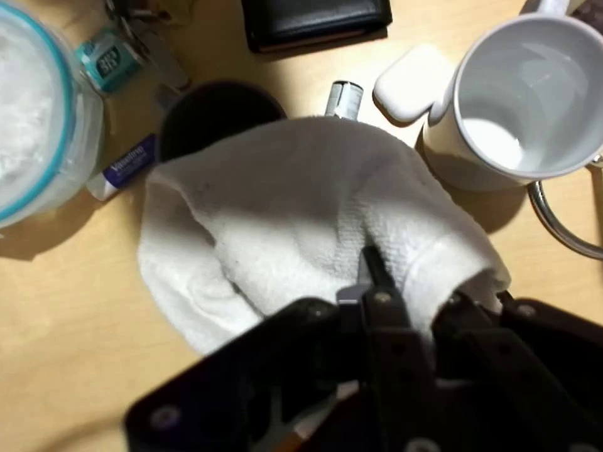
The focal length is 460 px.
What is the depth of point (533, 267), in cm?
36.7
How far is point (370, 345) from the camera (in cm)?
9.9
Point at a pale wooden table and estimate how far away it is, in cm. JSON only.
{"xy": [68, 326], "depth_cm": 38.7}
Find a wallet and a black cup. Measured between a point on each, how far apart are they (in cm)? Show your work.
Wallet: pixel (316, 22), depth ~ 35.9 cm
Black cup: pixel (216, 113), depth ~ 32.9 cm
Gap in the image plane ~ 10.7 cm
Depth gap = 35.9 - 32.9 = 3.0 cm
Straight-line distance = sqrt(gap in the image plane**2 + depth gap**2) = sqrt(10.7**2 + 3.0**2) = 11.1 cm
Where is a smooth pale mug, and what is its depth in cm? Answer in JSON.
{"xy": [526, 107], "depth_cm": 32.7}
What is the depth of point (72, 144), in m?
0.316
